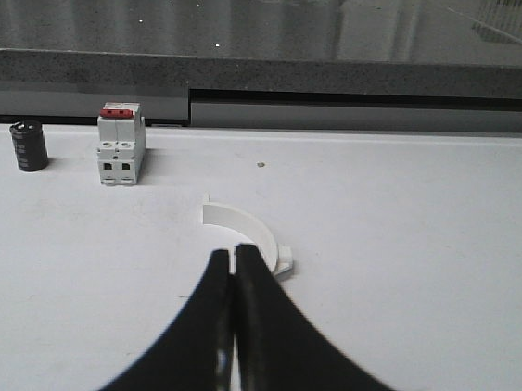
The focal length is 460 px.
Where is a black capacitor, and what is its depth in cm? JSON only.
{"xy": [26, 132], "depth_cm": 45.4}
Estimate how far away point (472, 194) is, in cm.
47.5
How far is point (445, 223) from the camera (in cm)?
42.9
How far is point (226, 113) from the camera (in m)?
0.584
